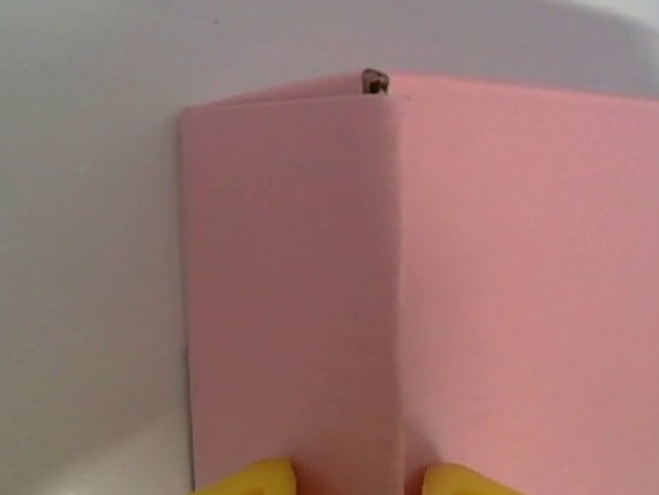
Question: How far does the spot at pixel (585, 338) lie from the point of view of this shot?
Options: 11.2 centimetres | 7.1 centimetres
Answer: 11.2 centimetres

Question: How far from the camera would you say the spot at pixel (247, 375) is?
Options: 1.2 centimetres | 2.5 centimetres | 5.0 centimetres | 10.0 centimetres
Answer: 10.0 centimetres

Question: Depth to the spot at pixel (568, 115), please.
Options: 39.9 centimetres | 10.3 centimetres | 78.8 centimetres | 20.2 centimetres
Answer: 10.3 centimetres

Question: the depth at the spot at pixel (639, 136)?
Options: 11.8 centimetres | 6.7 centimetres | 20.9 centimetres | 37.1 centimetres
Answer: 11.8 centimetres

